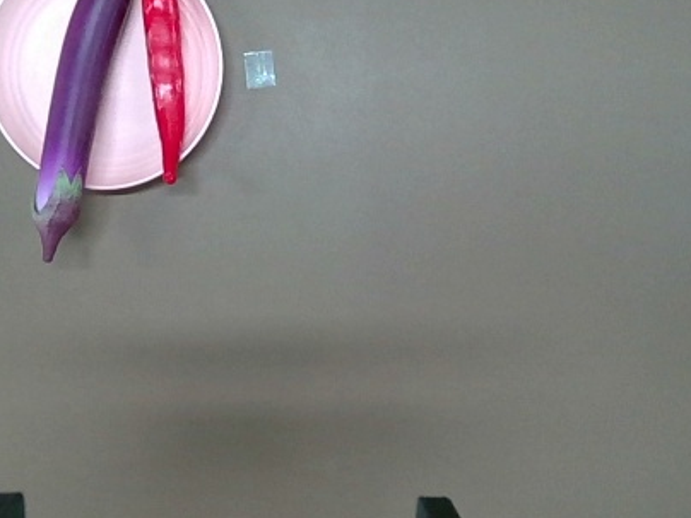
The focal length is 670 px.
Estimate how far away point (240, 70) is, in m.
0.556
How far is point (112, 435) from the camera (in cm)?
59.2
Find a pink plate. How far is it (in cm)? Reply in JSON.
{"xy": [23, 45], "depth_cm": 54.8}
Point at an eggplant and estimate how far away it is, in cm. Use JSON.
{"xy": [101, 4], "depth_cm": 51.8}
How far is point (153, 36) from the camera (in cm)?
52.9
